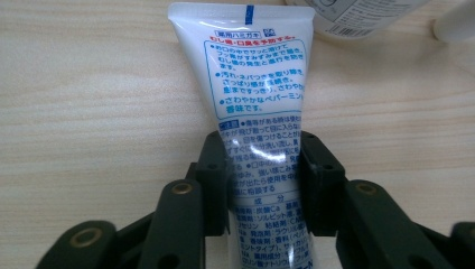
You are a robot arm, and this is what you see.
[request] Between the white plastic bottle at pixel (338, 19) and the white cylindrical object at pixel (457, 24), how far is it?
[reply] 6.9 cm
